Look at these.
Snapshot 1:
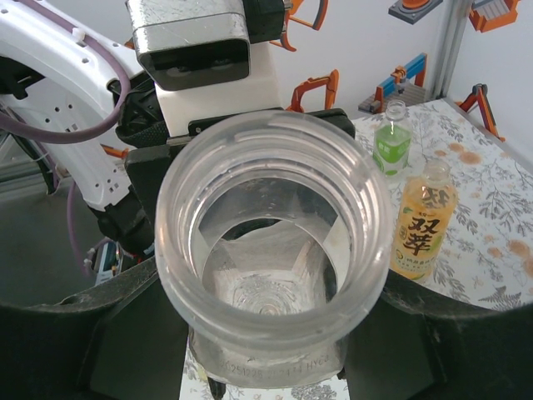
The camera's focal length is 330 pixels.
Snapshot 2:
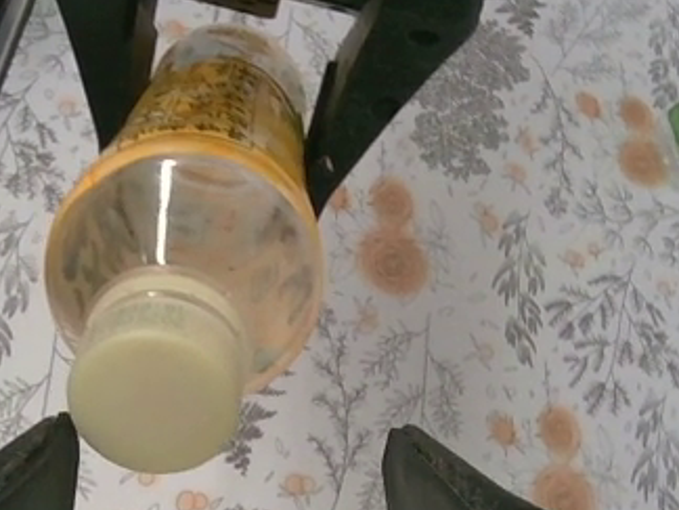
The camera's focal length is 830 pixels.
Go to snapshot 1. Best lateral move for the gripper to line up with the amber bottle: right.
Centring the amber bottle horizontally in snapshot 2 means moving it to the right.
